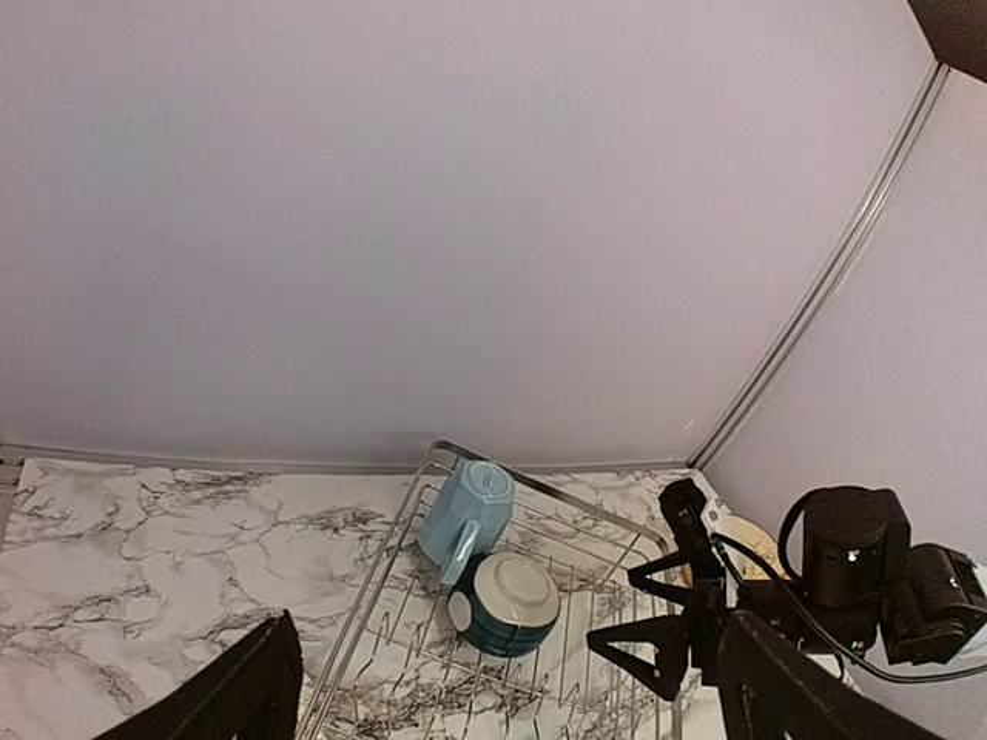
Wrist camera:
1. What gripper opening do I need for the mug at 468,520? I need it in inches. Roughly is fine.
I'd estimate 3 inches.
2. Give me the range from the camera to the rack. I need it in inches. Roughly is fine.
I'd say 17 inches.
